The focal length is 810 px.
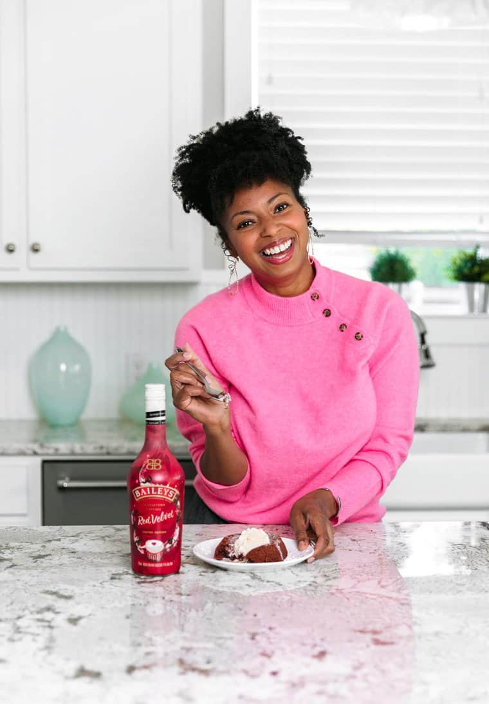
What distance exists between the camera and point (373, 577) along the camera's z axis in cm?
109

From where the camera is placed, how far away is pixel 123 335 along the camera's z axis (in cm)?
303

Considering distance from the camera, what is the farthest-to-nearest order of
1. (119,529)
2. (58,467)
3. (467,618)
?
(58,467), (119,529), (467,618)

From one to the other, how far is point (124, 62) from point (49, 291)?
0.88 metres

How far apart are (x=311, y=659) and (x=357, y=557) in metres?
0.37

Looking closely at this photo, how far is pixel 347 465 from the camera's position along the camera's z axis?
1.61 meters

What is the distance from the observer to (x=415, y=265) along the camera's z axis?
317cm

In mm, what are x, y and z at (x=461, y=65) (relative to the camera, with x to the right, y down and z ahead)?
(821, -1087, 3070)

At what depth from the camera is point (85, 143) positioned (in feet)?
8.68

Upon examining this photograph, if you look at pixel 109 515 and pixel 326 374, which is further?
pixel 109 515

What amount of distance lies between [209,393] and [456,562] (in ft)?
1.52

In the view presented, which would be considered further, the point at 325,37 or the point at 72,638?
the point at 325,37

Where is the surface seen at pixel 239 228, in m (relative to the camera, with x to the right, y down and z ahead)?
(-0.01, -0.26, 1.73)

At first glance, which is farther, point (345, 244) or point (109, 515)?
point (345, 244)

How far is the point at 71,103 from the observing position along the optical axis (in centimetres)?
263

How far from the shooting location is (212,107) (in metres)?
2.97

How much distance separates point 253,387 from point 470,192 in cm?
180

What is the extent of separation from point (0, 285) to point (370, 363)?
1791mm

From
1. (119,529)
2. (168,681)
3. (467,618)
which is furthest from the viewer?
(119,529)

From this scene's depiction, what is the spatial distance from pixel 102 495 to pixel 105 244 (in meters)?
0.82

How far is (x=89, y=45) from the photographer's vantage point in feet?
8.58

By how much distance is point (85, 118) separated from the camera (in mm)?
2635

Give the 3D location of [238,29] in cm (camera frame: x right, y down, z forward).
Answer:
(-2, -116, 292)
